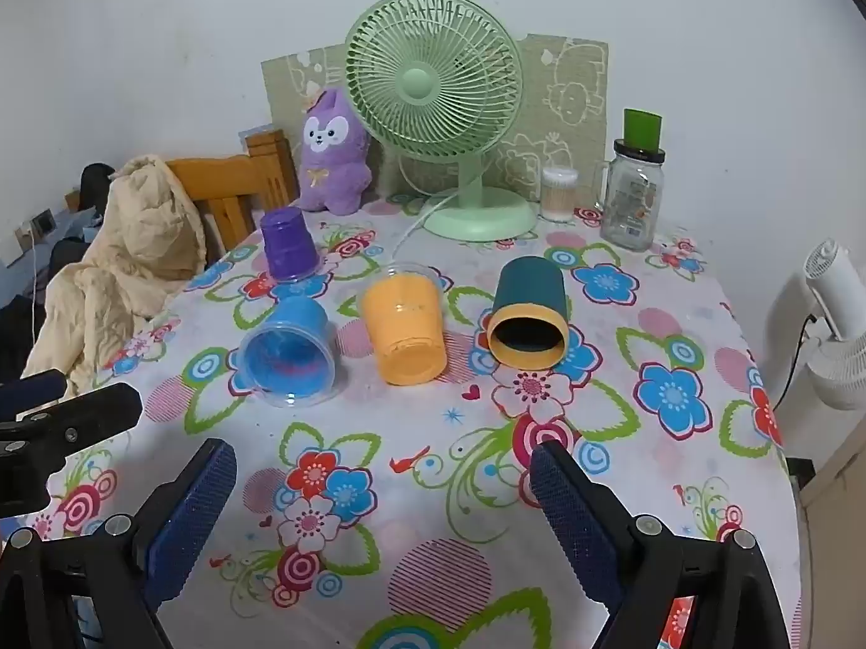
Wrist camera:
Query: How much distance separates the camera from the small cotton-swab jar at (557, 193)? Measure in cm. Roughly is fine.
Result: 49 cm
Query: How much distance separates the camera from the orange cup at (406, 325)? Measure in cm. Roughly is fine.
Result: 29 cm
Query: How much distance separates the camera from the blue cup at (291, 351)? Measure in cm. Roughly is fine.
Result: 35 cm
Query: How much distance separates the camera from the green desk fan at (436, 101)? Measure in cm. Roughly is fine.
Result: 35 cm
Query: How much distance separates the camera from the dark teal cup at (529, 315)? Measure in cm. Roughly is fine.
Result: 27 cm
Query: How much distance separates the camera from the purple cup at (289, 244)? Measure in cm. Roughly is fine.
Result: 44 cm
